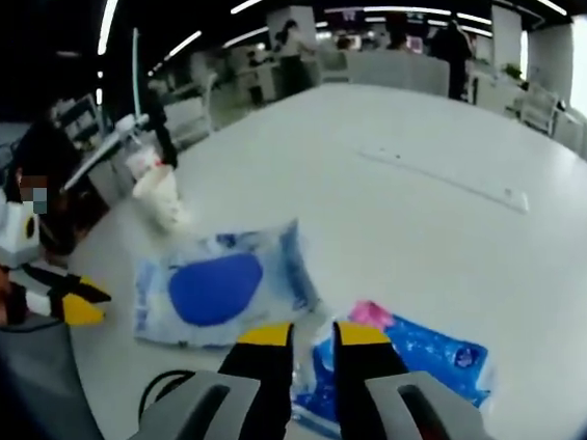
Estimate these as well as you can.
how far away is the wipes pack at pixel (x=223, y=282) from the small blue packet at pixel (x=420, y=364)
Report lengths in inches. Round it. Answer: 7 in
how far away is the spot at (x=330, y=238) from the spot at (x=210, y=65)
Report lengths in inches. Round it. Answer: 200 in
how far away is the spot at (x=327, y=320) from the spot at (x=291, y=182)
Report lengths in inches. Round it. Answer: 8 in
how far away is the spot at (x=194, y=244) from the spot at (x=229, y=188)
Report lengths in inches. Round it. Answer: 5 in
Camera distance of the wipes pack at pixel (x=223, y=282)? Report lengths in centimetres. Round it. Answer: 20 cm
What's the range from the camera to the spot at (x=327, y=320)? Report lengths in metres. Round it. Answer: 0.17 m
